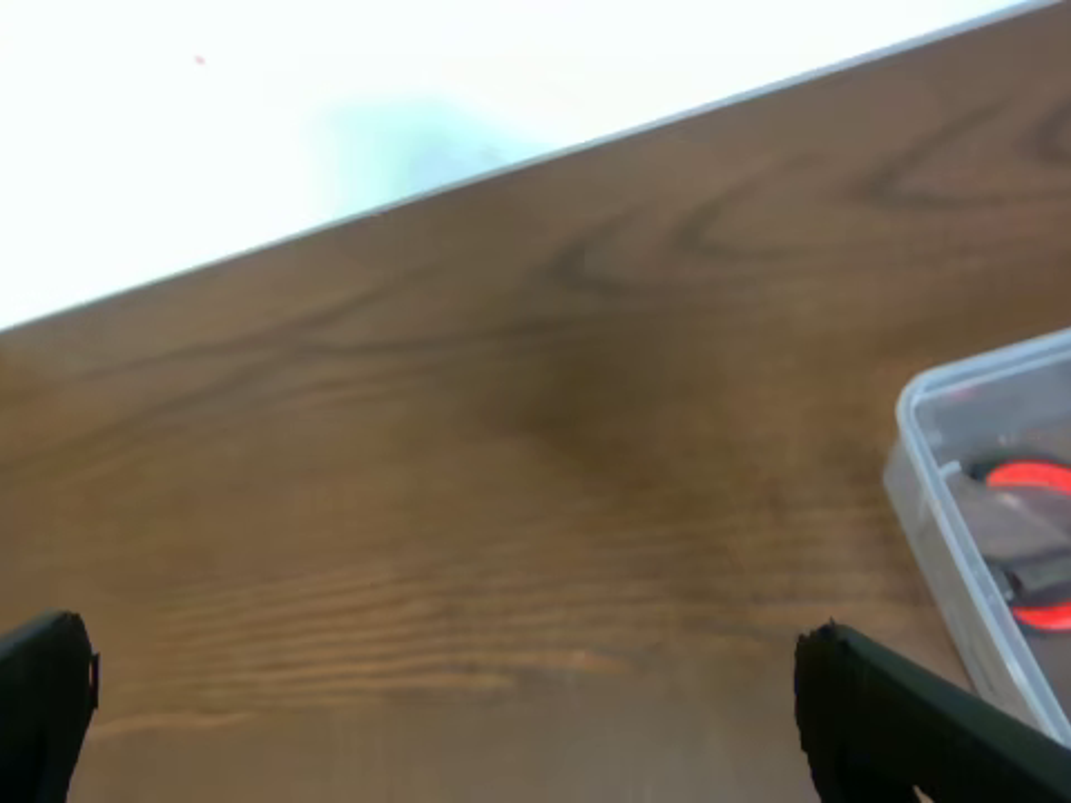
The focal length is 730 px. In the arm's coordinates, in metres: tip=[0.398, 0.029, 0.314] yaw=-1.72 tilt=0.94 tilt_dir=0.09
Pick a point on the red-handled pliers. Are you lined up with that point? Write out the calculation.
Red-handled pliers: at (1025, 576)
Spot straight below the gripper: (634, 727)
Gap right in the image ≈ 0.190 m
Gap up in the image ≈ 0.066 m
Image right, in the arm's axes = (cos(yaw), sin(yaw)) = (cos(-1.72), sin(-1.72)) = (-0.149, -0.989)
Image up, in the arm's axes = (-sin(yaw), cos(yaw)) = (0.989, -0.149)
Move = gap right * image right + gap up * image up = 0.190 * (-0.149, -0.989) + 0.066 * (0.989, -0.149) = (0.037, -0.198) m
Goal = tip + move = (0.398, 0.029) + (0.037, -0.198) = (0.435, -0.169) m
Distance to move = sqrt(0.037^2 + (-0.198)^2) = 0.201 m
Lined up (within 0.02 m)? 0.201 >= 0.02, so no
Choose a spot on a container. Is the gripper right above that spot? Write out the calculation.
Container: at (1038, 402)
Spot straight below the gripper: (634, 727)
Gap right in the image ≈ 0.212 m
Gap up in the image ≈ 0.146 m
Image right, in the arm's axes = (cos(yaw), sin(yaw)) = (cos(-1.72), sin(-1.72)) = (-0.149, -0.989)
Image up, in the arm's axes = (-sin(yaw), cos(yaw)) = (0.989, -0.149)
Move = gap right * image right + gap up * image up = 0.212 * (-0.149, -0.989) + 0.146 * (0.989, -0.149) = (0.113, -0.231) m
Goal = tip + move = (0.398, 0.029) + (0.113, -0.231) = (0.511, -0.202) m
Distance to move = sqrt(0.113^2 + (-0.231)^2) = 0.257 m
Lined up (within 0.02 m)? 0.257 >= 0.02, so no
